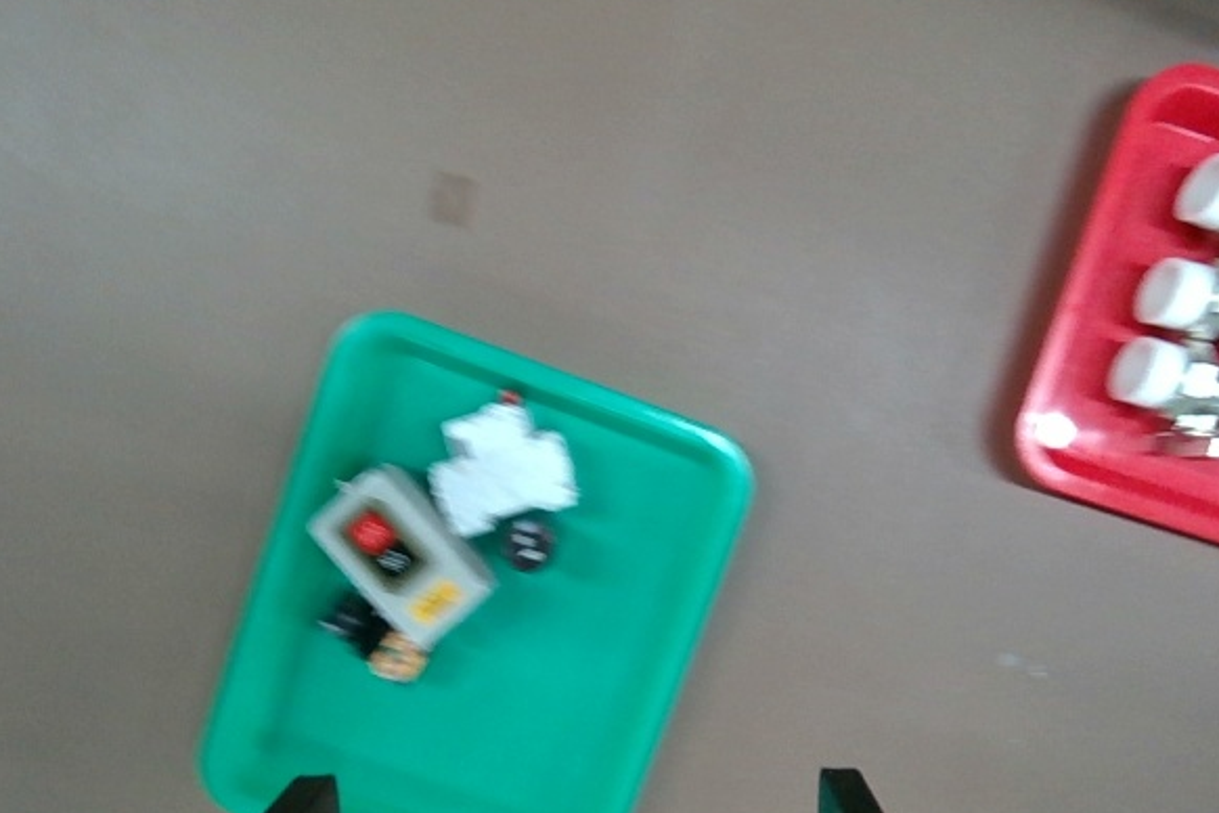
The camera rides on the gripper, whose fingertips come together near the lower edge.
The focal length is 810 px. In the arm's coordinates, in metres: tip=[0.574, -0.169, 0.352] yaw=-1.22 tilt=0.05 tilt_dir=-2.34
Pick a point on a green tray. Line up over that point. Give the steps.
Green tray: at (491, 776)
Going straight down, the gripper lands at: (605, 502)
Gap right in the picture: about -0.081 m
Gap up in the picture: about -0.181 m
Picture right, in the arm's axes = (cos(yaw), sin(yaw)) = (cos(-1.22), sin(-1.22)) = (0.344, -0.939)
Picture up, in the arm's axes = (-sin(yaw), cos(yaw)) = (0.939, 0.344)
Move = gap right * picture right + gap up * picture up = -0.081 * (0.344, -0.939) + (-0.181) * (0.939, 0.344) = (-0.198, 0.014) m
New position = tip + move = (0.574, -0.169) + (-0.198, 0.014) = (0.376, -0.155) m
Length of the move = sqrt((-0.198)^2 + 0.014^2) = 0.198 m
Lined up before moving (within 0.02 m)? 0.198 >= 0.02, so no
